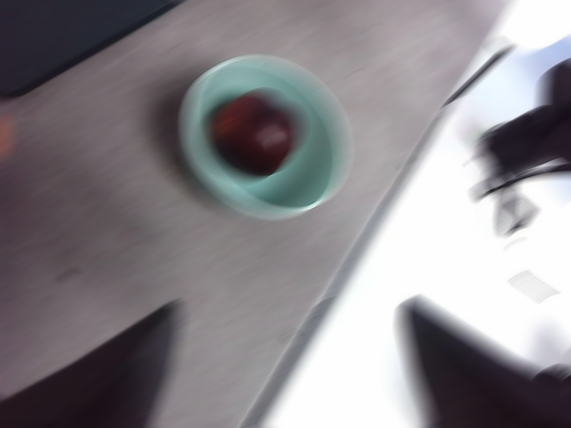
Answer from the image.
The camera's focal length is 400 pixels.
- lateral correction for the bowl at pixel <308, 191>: Right.
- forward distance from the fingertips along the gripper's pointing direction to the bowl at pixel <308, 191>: 19 cm.
